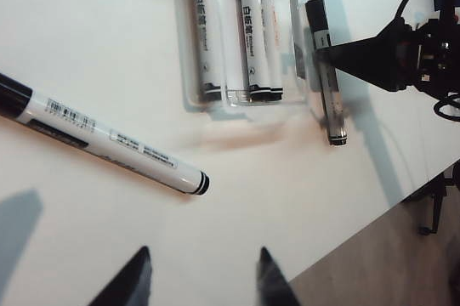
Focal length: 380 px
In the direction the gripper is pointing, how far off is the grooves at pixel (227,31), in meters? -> 0.189
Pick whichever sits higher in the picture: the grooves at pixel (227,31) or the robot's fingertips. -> the grooves at pixel (227,31)
